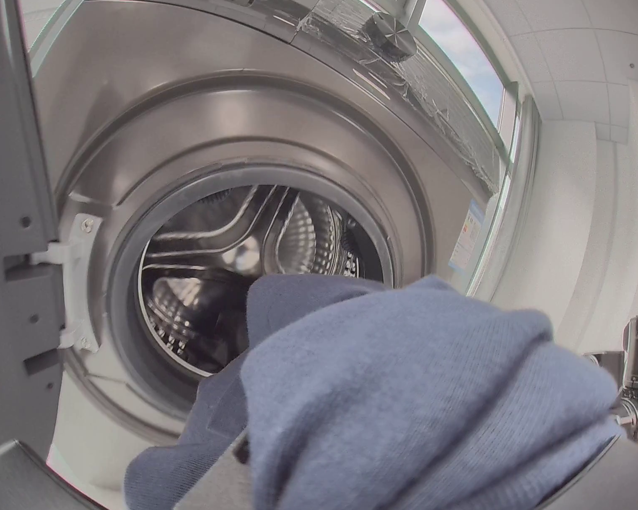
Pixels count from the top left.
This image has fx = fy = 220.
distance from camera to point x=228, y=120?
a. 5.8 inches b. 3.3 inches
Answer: a.
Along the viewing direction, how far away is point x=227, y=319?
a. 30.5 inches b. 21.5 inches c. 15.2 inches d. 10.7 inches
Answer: c.
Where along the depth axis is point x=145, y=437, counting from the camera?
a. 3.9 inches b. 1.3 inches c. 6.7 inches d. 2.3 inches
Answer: c.
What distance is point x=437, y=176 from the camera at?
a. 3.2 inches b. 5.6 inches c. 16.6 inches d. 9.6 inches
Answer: d.
